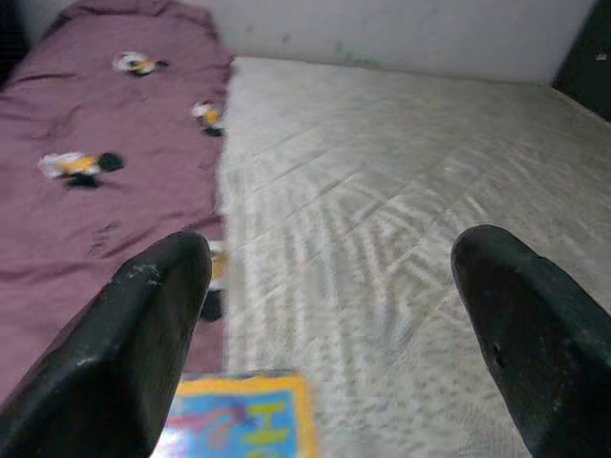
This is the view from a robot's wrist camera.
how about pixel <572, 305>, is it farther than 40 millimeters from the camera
yes
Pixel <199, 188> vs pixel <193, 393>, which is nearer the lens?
pixel <193, 393>
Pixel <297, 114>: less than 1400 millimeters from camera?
yes
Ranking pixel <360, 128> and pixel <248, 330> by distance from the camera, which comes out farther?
pixel <360, 128>
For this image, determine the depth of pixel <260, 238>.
595 millimeters
